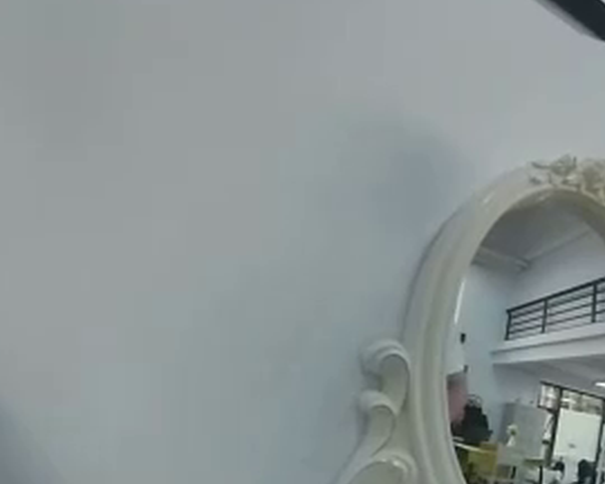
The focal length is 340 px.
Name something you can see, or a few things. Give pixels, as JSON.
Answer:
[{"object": "oval mirror", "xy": [550, 350]}]

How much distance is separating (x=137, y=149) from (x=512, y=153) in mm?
583

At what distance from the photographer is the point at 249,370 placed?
408 mm

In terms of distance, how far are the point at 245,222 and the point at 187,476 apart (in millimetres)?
328

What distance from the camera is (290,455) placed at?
36.7 centimetres

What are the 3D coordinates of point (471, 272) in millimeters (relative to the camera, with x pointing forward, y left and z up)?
(459, -244, -34)

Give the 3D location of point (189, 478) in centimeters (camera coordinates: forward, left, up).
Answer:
(35.8, 15.8, -27.2)

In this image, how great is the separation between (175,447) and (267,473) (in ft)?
0.391

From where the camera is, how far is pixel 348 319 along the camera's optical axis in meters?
0.431

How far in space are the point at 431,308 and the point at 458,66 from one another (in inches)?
18.89

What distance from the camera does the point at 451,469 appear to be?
1.019 feet

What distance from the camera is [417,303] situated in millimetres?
407

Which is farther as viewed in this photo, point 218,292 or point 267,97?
point 267,97

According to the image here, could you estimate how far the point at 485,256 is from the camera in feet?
1.529

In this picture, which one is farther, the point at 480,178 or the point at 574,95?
the point at 574,95

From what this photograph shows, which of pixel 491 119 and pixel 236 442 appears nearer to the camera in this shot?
pixel 236 442

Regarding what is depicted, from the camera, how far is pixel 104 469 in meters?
0.363

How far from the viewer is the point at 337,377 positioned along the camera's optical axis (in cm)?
40.3
